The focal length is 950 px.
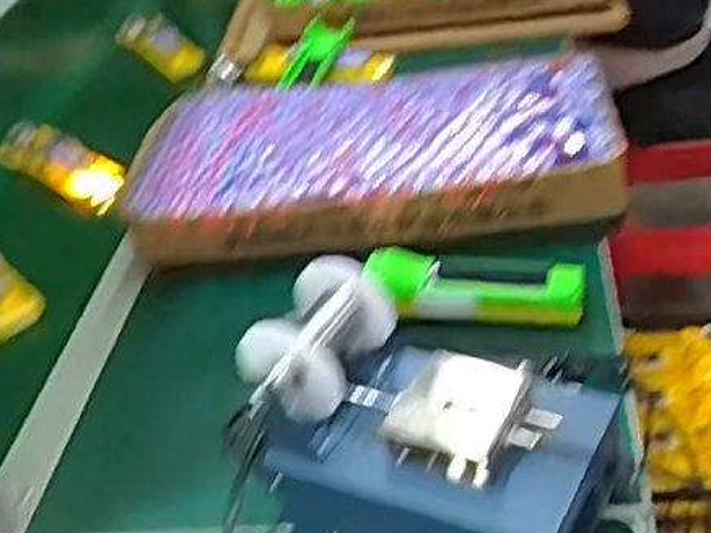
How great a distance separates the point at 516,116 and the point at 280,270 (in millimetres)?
258

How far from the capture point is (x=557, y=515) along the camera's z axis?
0.479 m

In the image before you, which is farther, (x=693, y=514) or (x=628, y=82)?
(x=628, y=82)

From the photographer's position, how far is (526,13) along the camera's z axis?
1.159 meters

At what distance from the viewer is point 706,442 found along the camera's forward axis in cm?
138.6

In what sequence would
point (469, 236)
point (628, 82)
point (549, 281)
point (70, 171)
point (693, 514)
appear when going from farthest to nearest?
point (628, 82), point (693, 514), point (70, 171), point (469, 236), point (549, 281)

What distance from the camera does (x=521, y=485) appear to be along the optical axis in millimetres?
494

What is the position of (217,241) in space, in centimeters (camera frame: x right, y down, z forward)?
(-10.9, -2.0, 78.3)

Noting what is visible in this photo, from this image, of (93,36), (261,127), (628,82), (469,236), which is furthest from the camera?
(93,36)

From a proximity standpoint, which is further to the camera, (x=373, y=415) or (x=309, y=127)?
(x=309, y=127)

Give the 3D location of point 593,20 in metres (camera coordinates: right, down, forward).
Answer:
(0.296, -0.308, 1.169)

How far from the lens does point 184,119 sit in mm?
905

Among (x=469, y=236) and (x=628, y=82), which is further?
(x=628, y=82)

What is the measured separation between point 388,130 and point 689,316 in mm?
1172

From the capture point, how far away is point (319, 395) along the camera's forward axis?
1.800ft

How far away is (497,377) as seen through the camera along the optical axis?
1.781 feet

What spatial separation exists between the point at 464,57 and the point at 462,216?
491 mm

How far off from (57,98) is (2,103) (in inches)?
4.12

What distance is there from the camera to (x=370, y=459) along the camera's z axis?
536mm

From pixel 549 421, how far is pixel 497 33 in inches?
31.03

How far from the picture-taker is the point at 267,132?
0.895m

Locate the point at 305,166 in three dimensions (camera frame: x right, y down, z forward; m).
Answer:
(-0.043, -0.088, 0.852)

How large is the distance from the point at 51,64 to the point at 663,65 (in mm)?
1163
